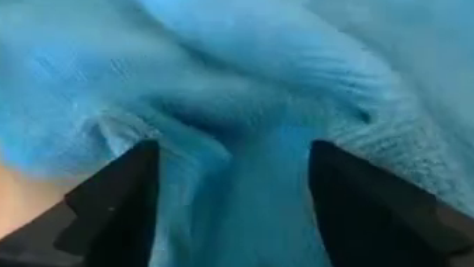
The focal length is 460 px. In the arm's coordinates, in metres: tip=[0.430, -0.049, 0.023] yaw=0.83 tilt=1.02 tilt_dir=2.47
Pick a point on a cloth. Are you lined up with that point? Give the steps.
Cloth: at (253, 54)
Where the gripper would land, going straight down: (238, 199)
Offset right in the picture: about 0.007 m
Offset up in the picture: about 0.036 m
Picture right, in the arm's axes = (cos(yaw), sin(yaw)) = (cos(0.83), sin(0.83)) = (0.675, 0.738)
Picture up, in the arm's axes = (-sin(yaw), cos(yaw)) = (-0.738, 0.675)
Move = offset right * picture right + offset up * picture up = 0.007 * (0.675, 0.738) + 0.036 * (-0.738, 0.675) = (-0.022, 0.029) m
New position = tip + move = (0.430, -0.049) + (-0.022, 0.029) = (0.408, -0.020) m
Length of the move = sqrt((-0.022)^2 + 0.029^2) = 0.036 m
Lined up (within 0.02 m)? 0.036 >= 0.02, so no
